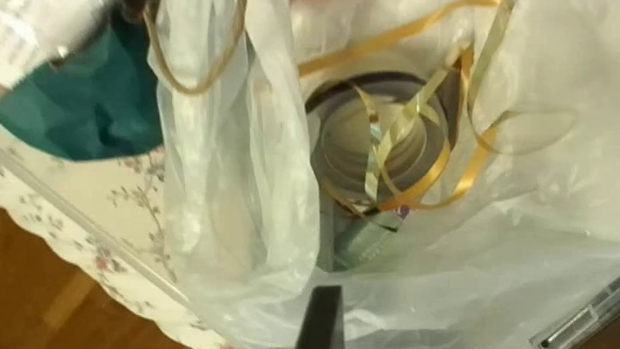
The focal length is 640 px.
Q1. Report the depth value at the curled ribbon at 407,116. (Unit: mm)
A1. 341 mm.

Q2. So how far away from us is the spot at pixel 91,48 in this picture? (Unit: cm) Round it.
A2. 37 cm.

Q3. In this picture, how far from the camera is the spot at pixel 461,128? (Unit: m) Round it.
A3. 0.33 m.

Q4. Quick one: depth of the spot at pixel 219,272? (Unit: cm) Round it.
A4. 33 cm.

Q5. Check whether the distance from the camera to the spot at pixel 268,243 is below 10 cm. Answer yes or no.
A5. No.

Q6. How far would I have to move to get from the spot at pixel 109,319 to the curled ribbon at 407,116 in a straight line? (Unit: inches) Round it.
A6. 63 in.

